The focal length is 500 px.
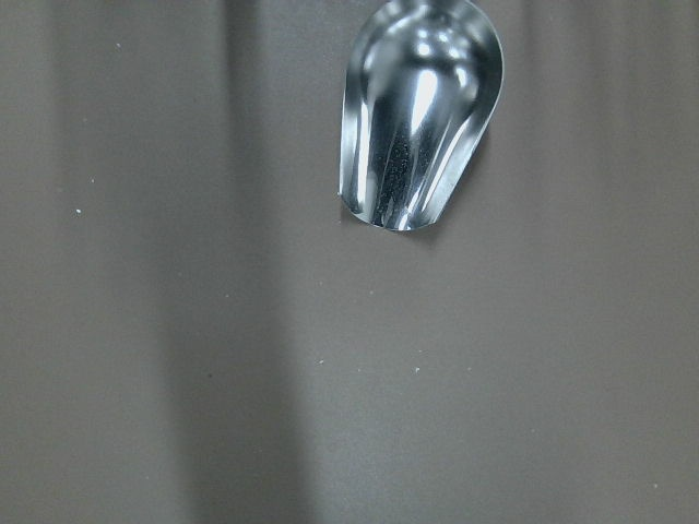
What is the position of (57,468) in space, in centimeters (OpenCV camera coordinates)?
(-21.0, 15.0, 36.0)

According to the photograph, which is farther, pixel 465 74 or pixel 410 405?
pixel 410 405

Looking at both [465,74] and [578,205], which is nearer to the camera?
[465,74]

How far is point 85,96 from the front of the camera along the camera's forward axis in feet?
1.150

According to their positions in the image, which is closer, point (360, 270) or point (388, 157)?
point (388, 157)

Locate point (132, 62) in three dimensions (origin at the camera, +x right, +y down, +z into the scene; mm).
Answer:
(-151, -137, 350)

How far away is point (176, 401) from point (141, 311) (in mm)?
68

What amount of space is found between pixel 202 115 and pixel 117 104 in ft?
0.196

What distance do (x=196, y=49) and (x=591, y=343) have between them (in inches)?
13.57

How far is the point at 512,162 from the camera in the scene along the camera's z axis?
1.154 ft

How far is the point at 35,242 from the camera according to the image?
1.163ft

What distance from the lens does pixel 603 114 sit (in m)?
0.350

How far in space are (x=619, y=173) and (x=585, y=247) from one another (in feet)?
0.186

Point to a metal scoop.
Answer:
(421, 121)

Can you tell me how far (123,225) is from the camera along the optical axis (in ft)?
1.161

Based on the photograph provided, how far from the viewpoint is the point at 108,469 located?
1.183 feet

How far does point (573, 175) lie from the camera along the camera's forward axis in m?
0.352

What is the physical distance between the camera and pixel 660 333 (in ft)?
1.170
